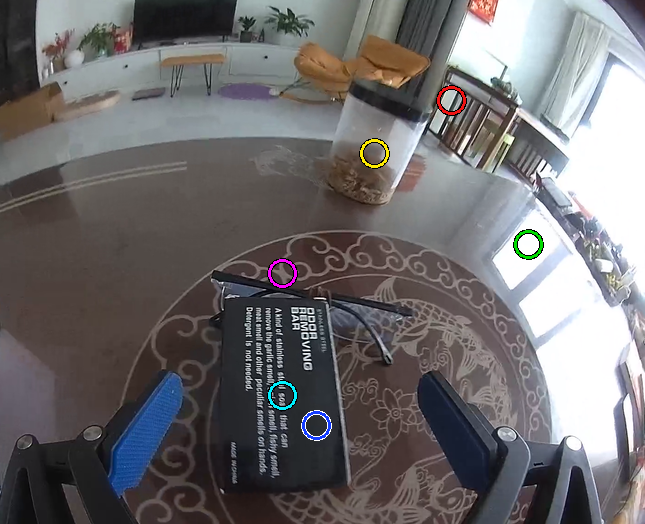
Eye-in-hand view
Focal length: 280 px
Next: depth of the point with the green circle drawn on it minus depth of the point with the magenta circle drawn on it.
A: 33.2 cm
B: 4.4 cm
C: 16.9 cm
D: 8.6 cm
C
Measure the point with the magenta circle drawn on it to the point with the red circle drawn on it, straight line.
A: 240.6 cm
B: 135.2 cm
A
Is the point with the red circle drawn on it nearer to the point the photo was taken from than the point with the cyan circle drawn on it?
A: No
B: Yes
A
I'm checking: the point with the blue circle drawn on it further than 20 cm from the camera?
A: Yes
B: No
B
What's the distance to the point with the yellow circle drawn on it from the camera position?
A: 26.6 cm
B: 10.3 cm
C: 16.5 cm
A
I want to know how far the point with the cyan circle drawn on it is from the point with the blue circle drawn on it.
2.1 cm
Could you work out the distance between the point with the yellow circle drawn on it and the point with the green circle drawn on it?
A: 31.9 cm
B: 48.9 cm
A
